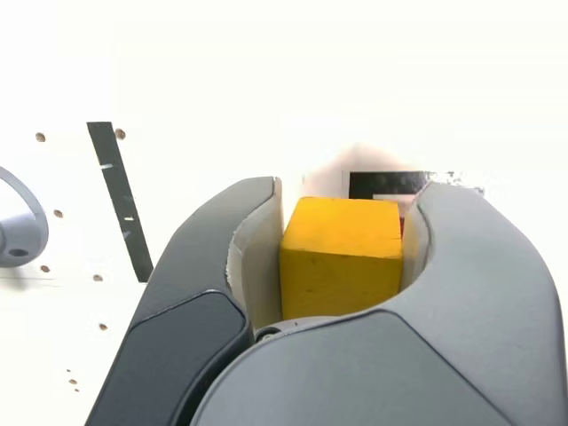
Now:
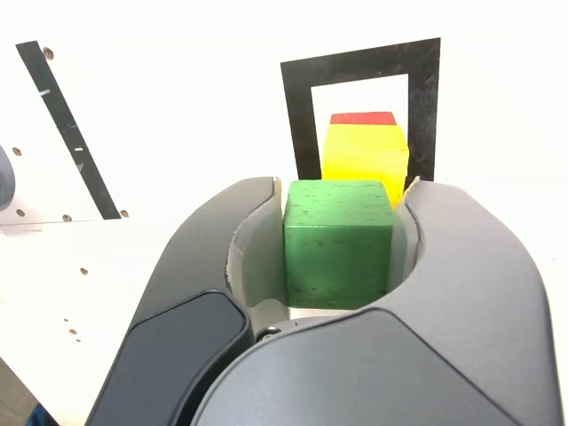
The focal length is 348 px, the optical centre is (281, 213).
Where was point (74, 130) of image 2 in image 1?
[129, 201]
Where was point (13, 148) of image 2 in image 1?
[55, 210]
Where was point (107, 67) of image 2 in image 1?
[179, 154]
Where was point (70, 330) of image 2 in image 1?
[70, 380]
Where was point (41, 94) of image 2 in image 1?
[102, 167]
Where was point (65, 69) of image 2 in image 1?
[134, 149]
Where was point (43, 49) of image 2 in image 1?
[115, 129]
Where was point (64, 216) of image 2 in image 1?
[95, 276]
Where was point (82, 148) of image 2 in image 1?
[133, 219]
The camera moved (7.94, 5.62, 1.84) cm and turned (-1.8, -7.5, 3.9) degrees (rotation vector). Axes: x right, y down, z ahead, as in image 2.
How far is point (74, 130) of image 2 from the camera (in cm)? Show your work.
Same point in image 1: (129, 201)
Lens distortion: small
Without the rotation = (129, 201) rotated by (1.8, 7.5, -3.9) degrees = (180, 199)
Parallax in x = 180 - 74 = 106 px
Pixels from centre = 180 - 281 = -101 px
Depth = (focal length * move right - pixels from centre * move ahead) / parallax = (348 * 7.94 - (-101) * 1.84) / 106 = (2763.12 - (-185.84)) / 106 = 2948.96 / 106 = 27.8 cm
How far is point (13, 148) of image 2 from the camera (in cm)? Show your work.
Same point in image 1: (55, 210)
Lens distortion: small
Without the rotation = (55, 210) rotated by (1.8, 7.5, -3.9) degrees = (115, 212)
Parallax in x = 115 - 13 = 102 px
Pixels from centre = 115 - 281 = -166 px
Depth = (focal length * move right - pixels from centre * move ahead) / parallax = (348 * 7.94 - (-166) * 1.84) / 102 = (2763.12 - (-305.44)) / 102 = 3068.56 / 102 = 30.1 cm
